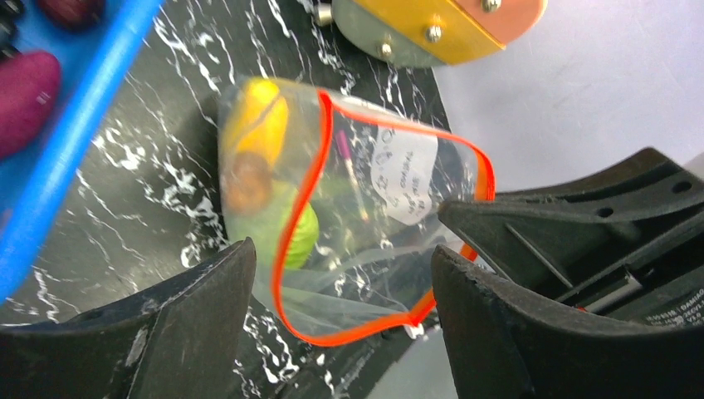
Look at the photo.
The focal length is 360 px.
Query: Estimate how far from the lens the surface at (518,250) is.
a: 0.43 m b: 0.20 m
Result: b: 0.20 m
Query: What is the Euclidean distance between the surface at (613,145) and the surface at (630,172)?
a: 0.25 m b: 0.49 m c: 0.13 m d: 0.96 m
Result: b: 0.49 m
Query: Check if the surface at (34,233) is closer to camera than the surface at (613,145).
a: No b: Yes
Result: b: Yes
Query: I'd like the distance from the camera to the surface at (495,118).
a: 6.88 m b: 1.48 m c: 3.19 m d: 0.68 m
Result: d: 0.68 m
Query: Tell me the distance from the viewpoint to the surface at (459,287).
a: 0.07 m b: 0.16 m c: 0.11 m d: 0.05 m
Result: c: 0.11 m
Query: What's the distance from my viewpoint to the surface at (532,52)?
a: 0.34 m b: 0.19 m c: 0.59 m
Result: c: 0.59 m
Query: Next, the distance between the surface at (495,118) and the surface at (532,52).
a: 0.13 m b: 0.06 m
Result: a: 0.13 m
